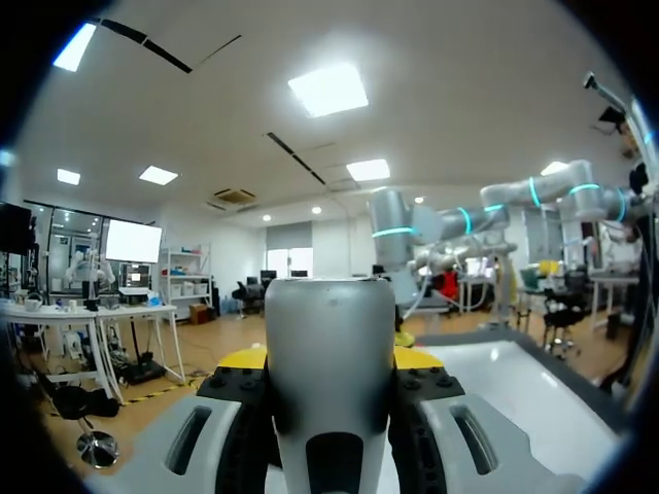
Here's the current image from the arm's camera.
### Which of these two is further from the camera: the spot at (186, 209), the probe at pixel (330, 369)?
The spot at (186, 209)

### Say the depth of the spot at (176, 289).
3.47 meters

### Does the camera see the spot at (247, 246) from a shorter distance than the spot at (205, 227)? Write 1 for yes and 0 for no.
0

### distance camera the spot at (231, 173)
3.06 meters

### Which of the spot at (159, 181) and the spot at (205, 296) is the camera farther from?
The spot at (205, 296)

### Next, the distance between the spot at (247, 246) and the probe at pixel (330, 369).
5.98 meters

